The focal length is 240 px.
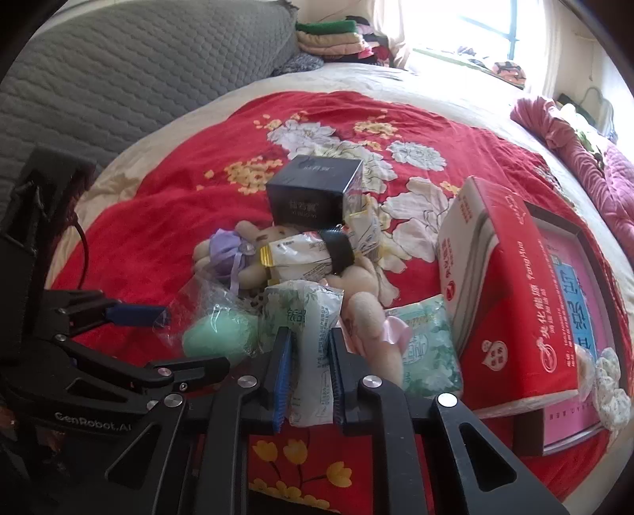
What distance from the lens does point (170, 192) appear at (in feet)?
0.996

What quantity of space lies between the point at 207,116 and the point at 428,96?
79.8 centimetres

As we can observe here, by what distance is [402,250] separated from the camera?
0.741 feet

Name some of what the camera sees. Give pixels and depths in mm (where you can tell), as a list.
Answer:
- pink bow (396,331): 128 mm
- red-and-white carton (511,301): 101 mm
- grey headboard (119,79)
- green-and-white tissue pack (305,317): 116 mm

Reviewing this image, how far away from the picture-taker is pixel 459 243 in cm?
17.0

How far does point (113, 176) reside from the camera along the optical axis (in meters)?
0.370

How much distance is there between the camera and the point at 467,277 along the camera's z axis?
150 mm

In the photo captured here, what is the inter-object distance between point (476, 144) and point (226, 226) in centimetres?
54.9

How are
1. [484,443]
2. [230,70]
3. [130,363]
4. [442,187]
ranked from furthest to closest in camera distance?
[230,70], [442,187], [130,363], [484,443]

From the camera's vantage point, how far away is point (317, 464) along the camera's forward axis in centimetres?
12.2

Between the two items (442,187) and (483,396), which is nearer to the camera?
(483,396)

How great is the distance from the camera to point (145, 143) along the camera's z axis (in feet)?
1.527

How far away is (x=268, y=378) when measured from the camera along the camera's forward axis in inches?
3.14

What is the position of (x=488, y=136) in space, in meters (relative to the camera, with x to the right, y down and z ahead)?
(0.443, -0.339, 0.426)

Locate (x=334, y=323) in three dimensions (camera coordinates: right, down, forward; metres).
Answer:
(0.011, 0.026, 0.120)

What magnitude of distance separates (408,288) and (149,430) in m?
0.206

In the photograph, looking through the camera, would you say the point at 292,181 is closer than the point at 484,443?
No

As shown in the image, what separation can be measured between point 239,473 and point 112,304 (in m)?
0.169
